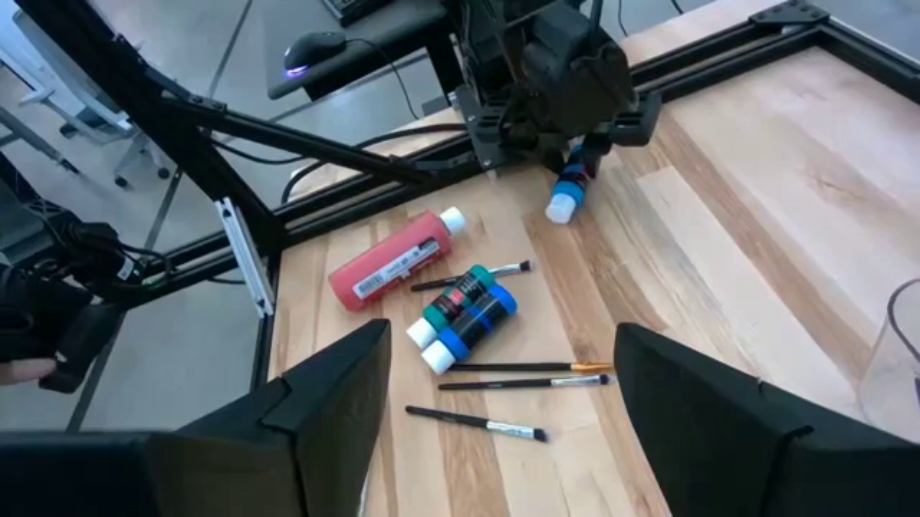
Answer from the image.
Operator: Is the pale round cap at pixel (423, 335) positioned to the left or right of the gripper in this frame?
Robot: Easy: left.
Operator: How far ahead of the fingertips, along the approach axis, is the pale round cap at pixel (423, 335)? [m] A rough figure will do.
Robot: 0.30 m.
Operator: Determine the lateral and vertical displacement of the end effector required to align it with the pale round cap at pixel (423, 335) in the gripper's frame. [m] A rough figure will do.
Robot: You'd move 0.05 m left and 0.17 m down.
